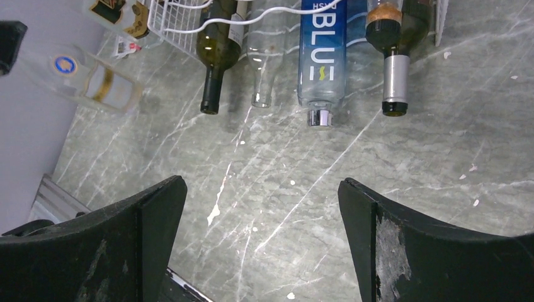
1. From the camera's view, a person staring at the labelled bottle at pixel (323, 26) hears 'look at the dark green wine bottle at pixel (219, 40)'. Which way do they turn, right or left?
left
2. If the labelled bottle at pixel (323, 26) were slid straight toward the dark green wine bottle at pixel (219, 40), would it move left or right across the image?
left
